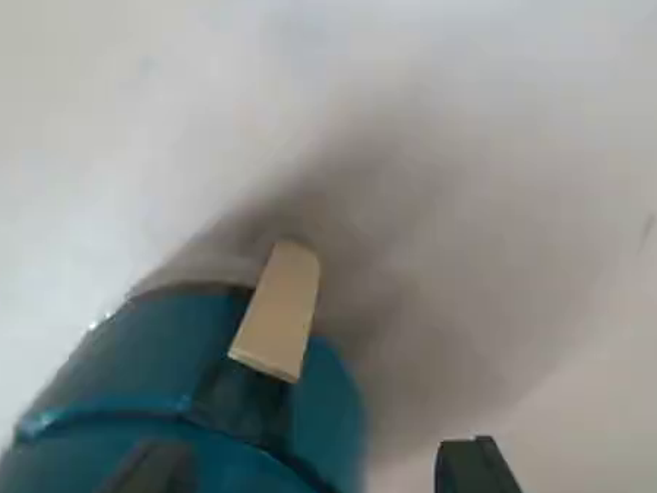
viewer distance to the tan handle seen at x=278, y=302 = 313 millimeters
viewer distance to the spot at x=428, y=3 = 324 millimeters
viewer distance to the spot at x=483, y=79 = 337 millimeters
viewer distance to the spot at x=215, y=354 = 322 millimeters
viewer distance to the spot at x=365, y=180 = 366 millimeters
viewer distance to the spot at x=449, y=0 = 323 millimeters
